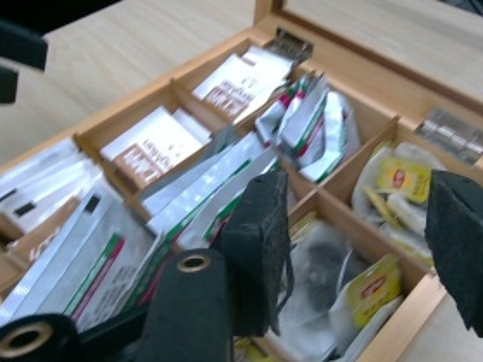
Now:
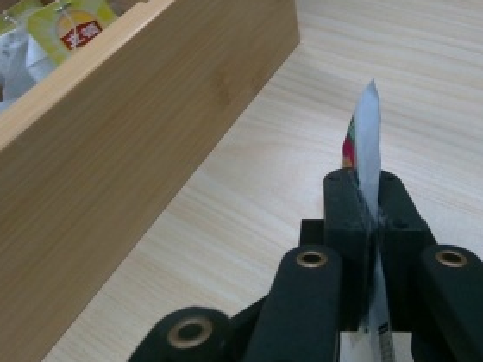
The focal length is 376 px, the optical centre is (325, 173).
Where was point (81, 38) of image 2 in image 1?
[372, 290]
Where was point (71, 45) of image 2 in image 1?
[365, 295]
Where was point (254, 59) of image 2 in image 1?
hidden
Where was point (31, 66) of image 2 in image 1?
[334, 311]
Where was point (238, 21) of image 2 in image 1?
hidden
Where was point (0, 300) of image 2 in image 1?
out of view
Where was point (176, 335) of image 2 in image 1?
on the gripper
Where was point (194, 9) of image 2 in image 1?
hidden
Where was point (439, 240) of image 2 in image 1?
out of view
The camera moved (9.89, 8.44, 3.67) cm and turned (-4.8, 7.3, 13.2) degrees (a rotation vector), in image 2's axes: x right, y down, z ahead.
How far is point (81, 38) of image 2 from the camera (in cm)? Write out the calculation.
Same point in image 1: (372, 290)
Lens distortion: small
With the camera's turn undone = (372, 290) rotated by (4.8, -7.3, -13.2) degrees = (345, 247)
Disparity in x = 345 - 81 = 264 px
Pixels from centre = 345 - 325 = 20 px
Depth = (focal length × move right - pixels from centre × move ahead) / disparity = (376 × 9.89 - 20 × 3.67) / 264 = (3718.64 - 73.4) / 264 = 3645.24 / 264 = 13.8 cm
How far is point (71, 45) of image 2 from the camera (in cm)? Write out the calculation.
Same point in image 1: (365, 295)
Lens distortion: small
With the camera's turn undone = (365, 295) rotated by (4.8, -7.3, -13.2) degrees = (339, 254)
Disparity in x = 339 - 71 = 268 px
Pixels from centre = 339 - 325 = 14 px
Depth = (focal length × move right - pixels from centre × move ahead) / disparity = (376 × 9.89 - 14 × 3.67) / 268 = (3718.64 - 51.38) / 268 = 3667.26 / 268 = 13.7 cm
